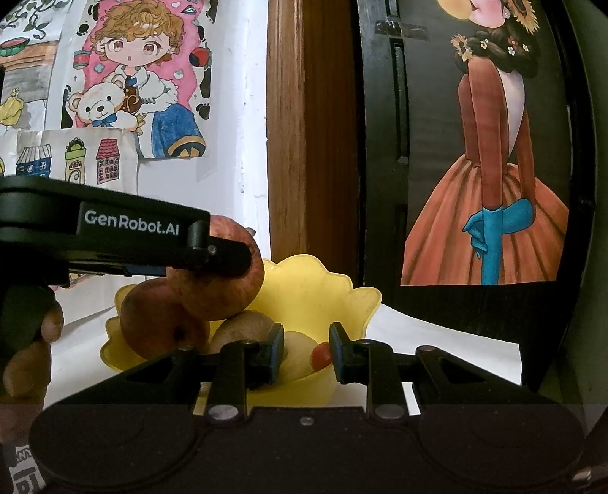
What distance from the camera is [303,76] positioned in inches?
16.11

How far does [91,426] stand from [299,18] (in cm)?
57.9

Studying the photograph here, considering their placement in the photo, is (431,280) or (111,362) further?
(431,280)

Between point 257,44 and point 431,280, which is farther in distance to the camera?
point 431,280

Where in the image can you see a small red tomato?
(321, 355)

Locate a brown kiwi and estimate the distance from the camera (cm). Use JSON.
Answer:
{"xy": [247, 326], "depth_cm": 16.5}

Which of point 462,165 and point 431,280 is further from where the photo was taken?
point 431,280

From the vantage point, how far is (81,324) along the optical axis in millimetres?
302

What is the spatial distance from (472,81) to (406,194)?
1.218 feet

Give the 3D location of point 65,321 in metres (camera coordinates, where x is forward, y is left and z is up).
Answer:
(0.272, 0.323, -0.080)

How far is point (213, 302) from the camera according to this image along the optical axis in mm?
158

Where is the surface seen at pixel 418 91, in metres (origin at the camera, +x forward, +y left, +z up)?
(0.553, -0.266, 0.407)

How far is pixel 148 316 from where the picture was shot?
0.173 m

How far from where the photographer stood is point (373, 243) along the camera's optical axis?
2.216 feet

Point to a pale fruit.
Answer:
(298, 355)

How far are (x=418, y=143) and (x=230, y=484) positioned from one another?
0.698 meters

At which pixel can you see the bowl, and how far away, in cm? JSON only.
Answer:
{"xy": [315, 288], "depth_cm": 28.5}

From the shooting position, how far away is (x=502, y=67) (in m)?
0.500

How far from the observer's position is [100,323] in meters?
0.325

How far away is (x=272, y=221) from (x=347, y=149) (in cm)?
23.0

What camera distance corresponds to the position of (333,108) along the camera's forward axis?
1.641 ft
